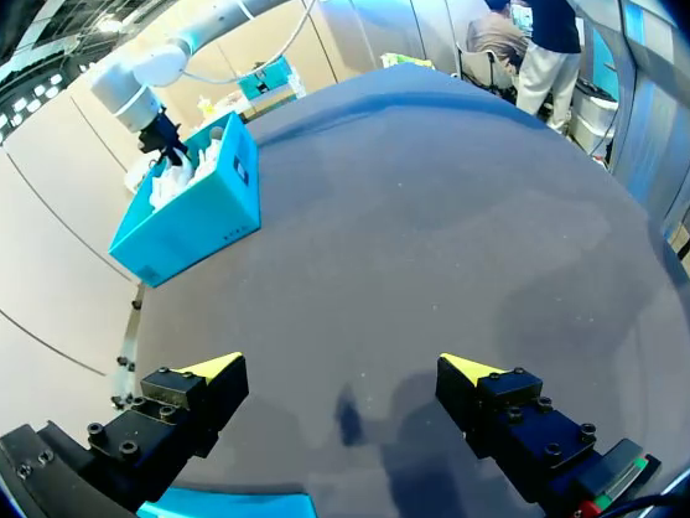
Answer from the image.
Measured from the camera, the dark tabletop near (x=446, y=241) is 31.8 cm away.
Pixel (x=480, y=65) has a depth from the camera of 134.3 cm.
A string stretched from pixel (x=341, y=66) to the dark tabletop near (x=446, y=241) would measure 221.7 cm.
From where the picture was taken, pixel (x=388, y=43) is about 151.3 cm away.
Given pixel (x=212, y=197) and pixel (x=513, y=327), the farther one from the lens is pixel (x=212, y=197).
Pixel (x=383, y=347) is at a depth of 26.8 cm.
